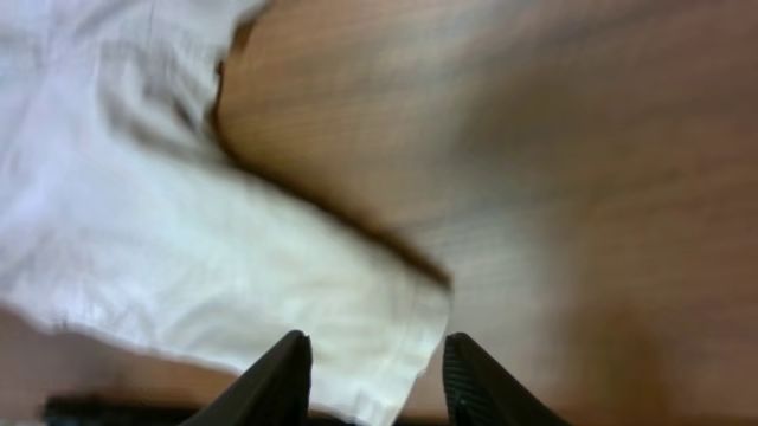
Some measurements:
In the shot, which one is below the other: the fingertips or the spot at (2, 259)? The fingertips.
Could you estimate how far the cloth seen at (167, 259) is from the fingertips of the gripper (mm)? 305 mm.
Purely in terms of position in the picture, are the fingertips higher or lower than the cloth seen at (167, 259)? Lower.
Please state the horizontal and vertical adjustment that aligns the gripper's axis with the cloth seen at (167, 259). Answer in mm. Left 186 mm; down 108 mm.
